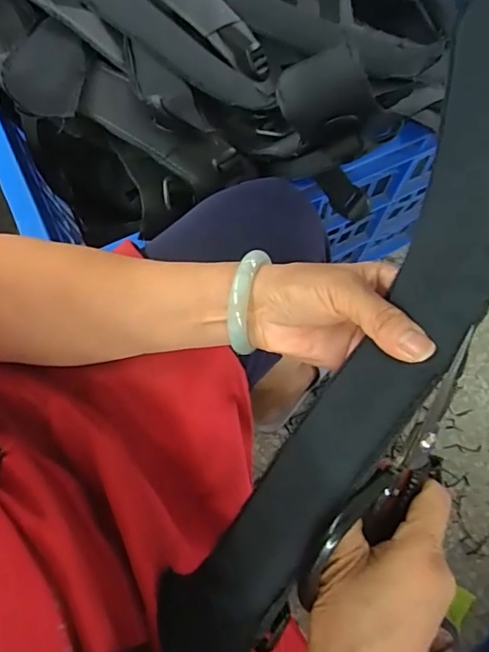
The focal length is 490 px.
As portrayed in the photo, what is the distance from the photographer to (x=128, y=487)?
32.5 cm

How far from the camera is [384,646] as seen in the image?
244 mm

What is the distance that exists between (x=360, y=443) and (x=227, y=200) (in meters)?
0.23

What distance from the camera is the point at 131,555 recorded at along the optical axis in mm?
309

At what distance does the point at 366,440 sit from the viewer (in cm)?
26.6

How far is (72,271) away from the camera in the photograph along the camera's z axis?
31.7 cm

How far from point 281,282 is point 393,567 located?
16.3cm

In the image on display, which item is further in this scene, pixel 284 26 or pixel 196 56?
pixel 284 26

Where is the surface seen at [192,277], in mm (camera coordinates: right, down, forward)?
(-34, -33, 317)

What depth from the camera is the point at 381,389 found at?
26.9 cm

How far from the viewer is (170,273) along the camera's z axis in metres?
0.32

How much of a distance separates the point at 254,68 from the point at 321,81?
215 mm

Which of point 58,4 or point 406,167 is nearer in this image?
point 58,4

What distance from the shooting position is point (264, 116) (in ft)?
1.45

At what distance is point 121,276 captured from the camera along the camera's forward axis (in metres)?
0.32

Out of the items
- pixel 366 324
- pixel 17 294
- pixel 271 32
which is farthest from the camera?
pixel 271 32

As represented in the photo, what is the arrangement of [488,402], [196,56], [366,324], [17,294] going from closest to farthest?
1. [366,324]
2. [17,294]
3. [196,56]
4. [488,402]

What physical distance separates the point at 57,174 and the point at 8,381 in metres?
0.32

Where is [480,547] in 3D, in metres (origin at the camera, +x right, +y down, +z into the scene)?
(0.351, 0.326, 0.739)

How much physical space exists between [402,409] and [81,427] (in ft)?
0.67

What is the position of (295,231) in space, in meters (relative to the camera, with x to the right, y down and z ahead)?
(0.043, -0.080, 0.400)

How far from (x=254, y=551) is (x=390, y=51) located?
1.791ft
